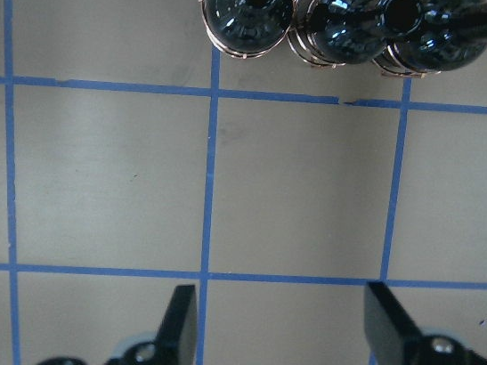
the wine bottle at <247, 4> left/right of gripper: Left.
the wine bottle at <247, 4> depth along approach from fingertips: 9.5 centimetres.
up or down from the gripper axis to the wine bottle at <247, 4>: Up.
